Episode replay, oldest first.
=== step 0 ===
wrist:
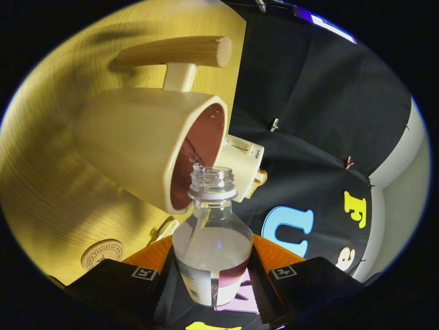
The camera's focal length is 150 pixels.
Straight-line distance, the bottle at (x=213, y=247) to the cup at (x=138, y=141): 83 mm.
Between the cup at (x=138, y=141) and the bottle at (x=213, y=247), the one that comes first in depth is the cup.
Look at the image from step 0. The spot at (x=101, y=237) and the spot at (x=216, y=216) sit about 177 mm from each other.
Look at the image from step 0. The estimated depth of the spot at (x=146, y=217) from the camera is 250 mm.
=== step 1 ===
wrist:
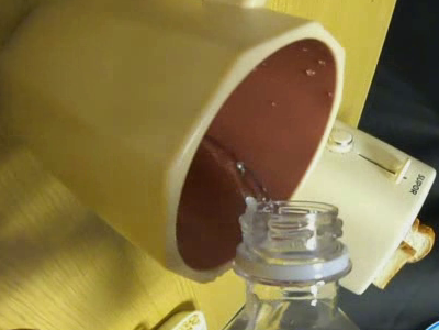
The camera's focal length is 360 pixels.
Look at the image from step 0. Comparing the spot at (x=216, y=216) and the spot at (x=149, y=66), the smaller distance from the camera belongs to the spot at (x=216, y=216).
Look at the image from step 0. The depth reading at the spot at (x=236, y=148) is 389 mm.
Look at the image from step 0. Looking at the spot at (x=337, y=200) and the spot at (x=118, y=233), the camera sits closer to the spot at (x=118, y=233).
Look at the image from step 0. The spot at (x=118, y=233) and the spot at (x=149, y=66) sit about 264 mm from each other.
